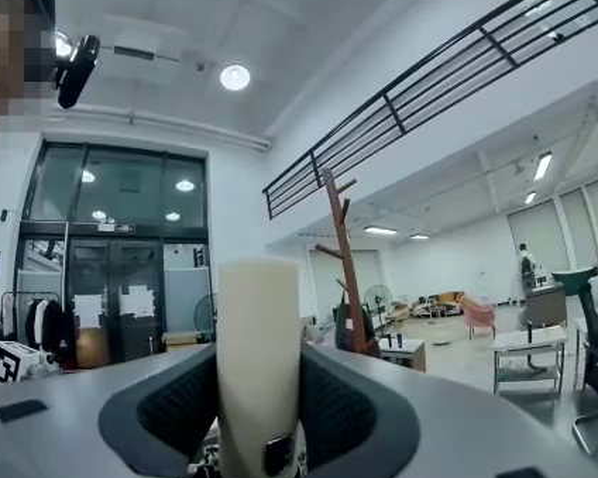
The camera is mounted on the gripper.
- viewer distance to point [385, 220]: 468.6cm
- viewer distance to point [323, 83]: 353.9cm
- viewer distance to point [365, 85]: 286.9cm
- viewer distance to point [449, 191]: 331.8cm
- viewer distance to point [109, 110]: 262.3cm
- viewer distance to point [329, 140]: 341.6cm
